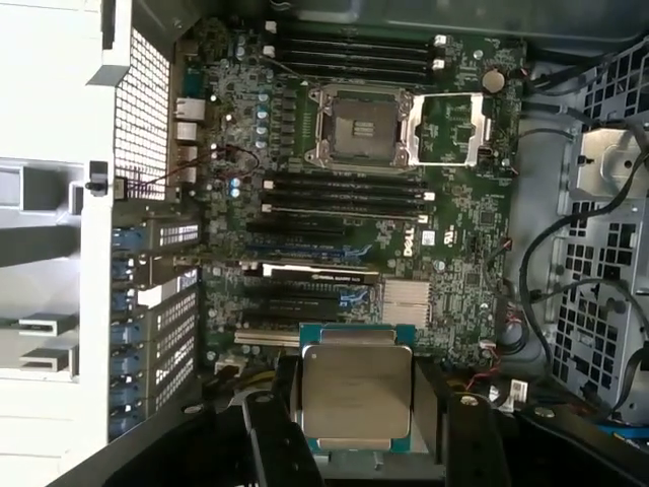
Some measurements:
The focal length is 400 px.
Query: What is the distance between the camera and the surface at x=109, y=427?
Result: 239 millimeters.
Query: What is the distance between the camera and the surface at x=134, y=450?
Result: 85 millimeters.
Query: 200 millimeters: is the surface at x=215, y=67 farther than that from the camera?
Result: Yes.
